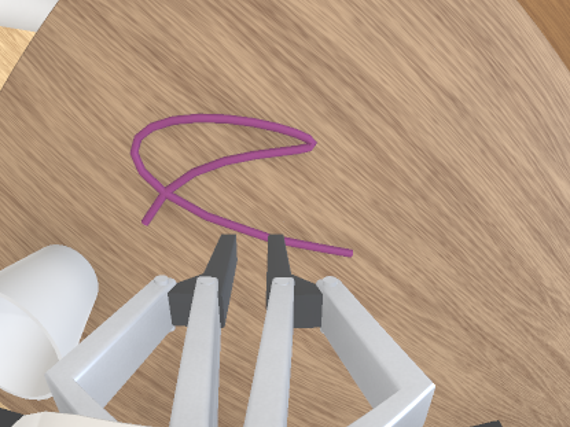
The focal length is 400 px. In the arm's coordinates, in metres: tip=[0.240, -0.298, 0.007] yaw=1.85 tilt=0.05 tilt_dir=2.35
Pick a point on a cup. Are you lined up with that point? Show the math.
Cup: at (10, 334)
Spot straight below the gripper: (254, 184)
Offset right in the image ≈ -0.181 m
Offset up in the image ≈ -0.098 m
Image right, in the arm's axes = (cos(yaw), sin(yaw)) = (cos(1.85), sin(1.85)) = (-0.276, 0.961)
Image up, in the arm's axes = (-sin(yaw), cos(yaw)) = (-0.961, -0.276)
Move = offset right × image right + offset up × image up = -0.181 × (-0.276, 0.961) + (-0.098) × (-0.961, -0.276) = (0.144, -0.147) m
Target = tip + move = (0.240, -0.298) + (0.144, -0.147) = (0.384, -0.445) m
Length of the move = √(0.144² + (-0.147)²) = 0.206 m
Lined up (within 0.02 m)? 0.206 ≥ 0.02, so no
